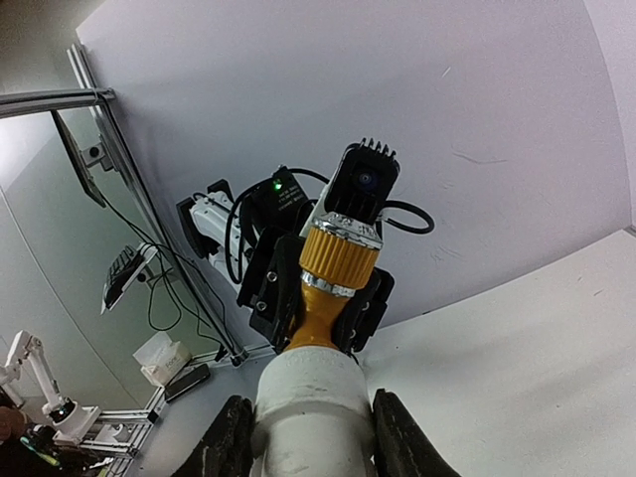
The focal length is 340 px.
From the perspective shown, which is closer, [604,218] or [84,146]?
[604,218]

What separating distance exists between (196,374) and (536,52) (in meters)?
1.111

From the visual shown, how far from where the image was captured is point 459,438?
40.2 cm

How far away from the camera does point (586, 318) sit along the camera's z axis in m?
0.452

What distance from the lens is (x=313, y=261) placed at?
165 millimetres

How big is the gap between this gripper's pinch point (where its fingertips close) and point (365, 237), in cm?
9.1

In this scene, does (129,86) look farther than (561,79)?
Yes

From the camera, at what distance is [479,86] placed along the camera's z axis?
21.82 inches

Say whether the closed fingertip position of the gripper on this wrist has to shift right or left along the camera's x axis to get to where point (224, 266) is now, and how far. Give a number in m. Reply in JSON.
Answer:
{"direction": "left", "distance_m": 0.145}

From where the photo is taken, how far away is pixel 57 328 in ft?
4.948

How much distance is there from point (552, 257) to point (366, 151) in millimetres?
693

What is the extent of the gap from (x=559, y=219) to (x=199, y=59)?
2.743ft

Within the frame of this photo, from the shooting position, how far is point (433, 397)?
0.499 m

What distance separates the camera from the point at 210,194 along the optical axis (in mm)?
522

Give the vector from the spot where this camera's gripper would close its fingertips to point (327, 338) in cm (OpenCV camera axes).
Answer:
(0.6, -0.5, 6.2)

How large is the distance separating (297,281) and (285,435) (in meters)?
0.111

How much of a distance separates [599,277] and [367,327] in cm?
59.5

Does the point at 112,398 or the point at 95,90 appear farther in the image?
the point at 112,398

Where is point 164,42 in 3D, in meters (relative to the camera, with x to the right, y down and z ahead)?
(-0.307, -0.413, 0.592)

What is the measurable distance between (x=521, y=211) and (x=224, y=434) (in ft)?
2.394

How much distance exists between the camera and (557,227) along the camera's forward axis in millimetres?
622

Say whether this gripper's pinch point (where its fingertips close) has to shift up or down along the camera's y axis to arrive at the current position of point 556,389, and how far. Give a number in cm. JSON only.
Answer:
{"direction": "down", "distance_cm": 17.0}

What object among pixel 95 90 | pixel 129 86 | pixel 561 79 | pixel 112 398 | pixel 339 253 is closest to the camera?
pixel 339 253

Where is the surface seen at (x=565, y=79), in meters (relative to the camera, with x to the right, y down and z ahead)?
(0.522, -0.326, 0.513)

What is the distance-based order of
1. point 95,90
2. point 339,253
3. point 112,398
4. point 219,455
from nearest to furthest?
point 219,455
point 339,253
point 95,90
point 112,398

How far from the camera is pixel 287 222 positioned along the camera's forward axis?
304mm

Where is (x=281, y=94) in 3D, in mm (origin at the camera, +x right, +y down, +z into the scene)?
(-55, -274, 611)
